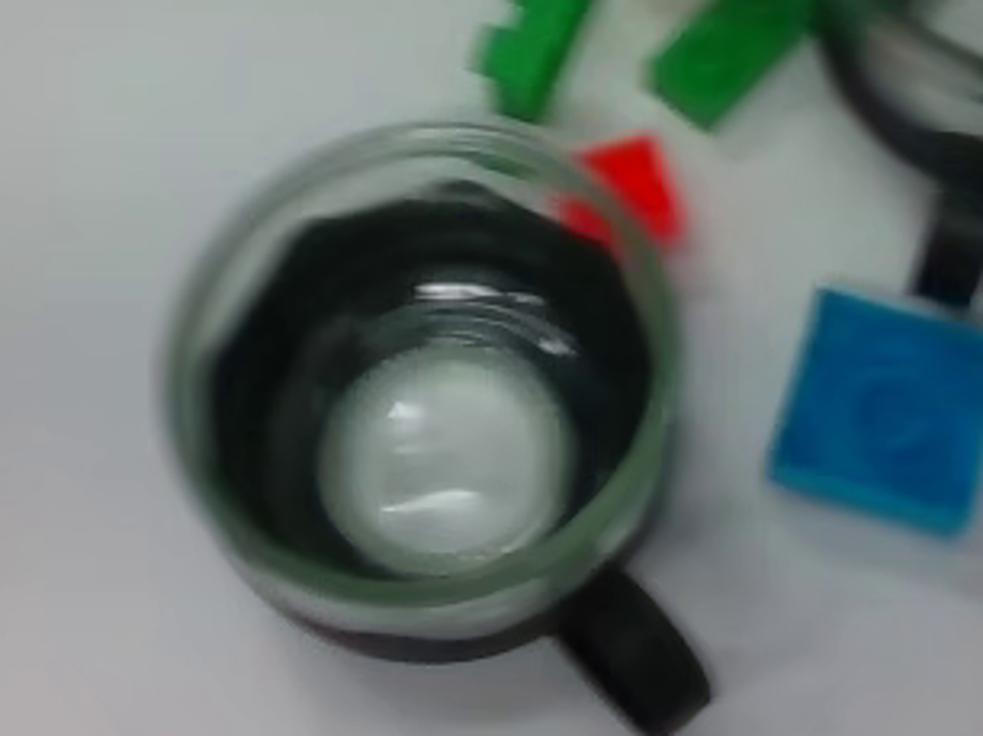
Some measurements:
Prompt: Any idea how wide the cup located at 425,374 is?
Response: 7.0cm

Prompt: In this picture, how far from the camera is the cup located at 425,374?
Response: 33.1cm

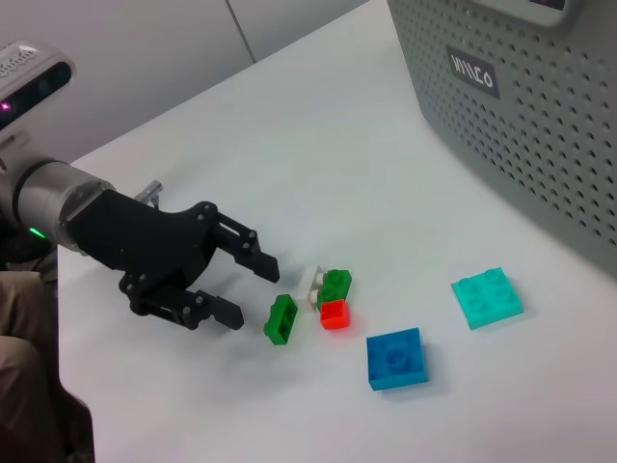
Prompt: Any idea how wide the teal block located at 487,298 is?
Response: 3.2cm

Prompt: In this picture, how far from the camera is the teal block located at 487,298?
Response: 34.6cm

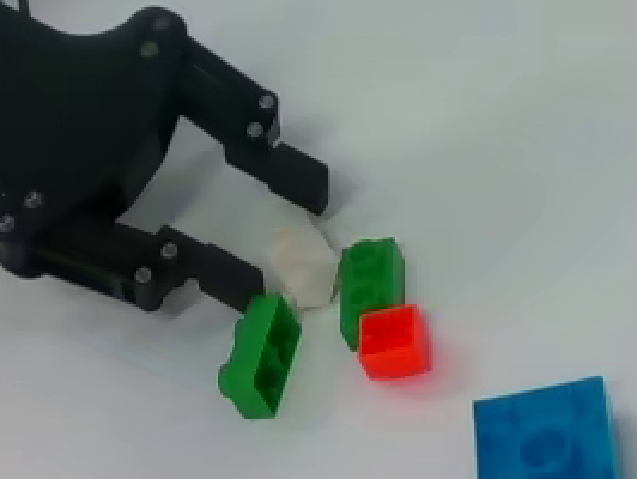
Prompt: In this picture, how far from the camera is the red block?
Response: 37.8cm

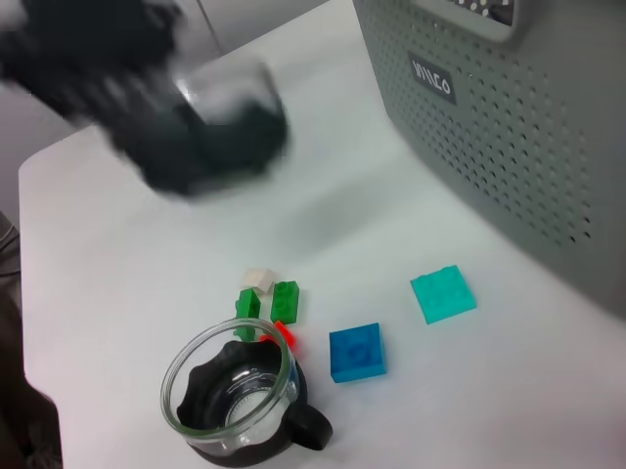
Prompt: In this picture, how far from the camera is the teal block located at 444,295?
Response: 36.8cm

